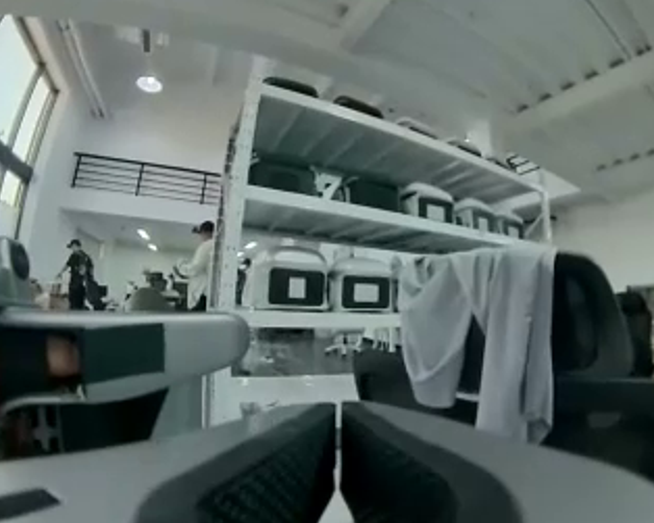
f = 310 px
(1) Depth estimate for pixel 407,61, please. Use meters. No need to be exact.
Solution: 2.08 meters from the camera.
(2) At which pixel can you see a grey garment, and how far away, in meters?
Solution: 488,326, 0.31 meters
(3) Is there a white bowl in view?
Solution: no
